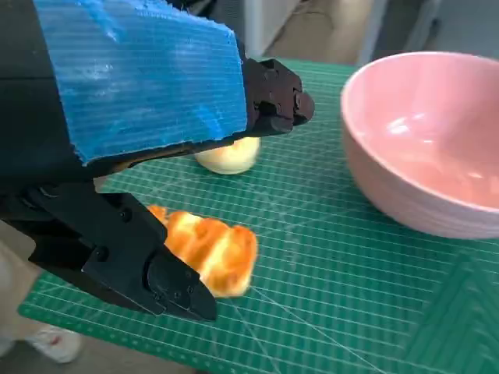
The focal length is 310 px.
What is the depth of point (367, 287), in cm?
25.0
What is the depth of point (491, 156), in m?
0.297
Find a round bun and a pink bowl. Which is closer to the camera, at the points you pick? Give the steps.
Round bun: at (228, 154), depth: about 30.2 cm
Pink bowl: at (433, 136), depth: about 33.8 cm
Compare the depths: 30.2 < 33.8
Answer: round bun
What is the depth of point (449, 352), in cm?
21.8
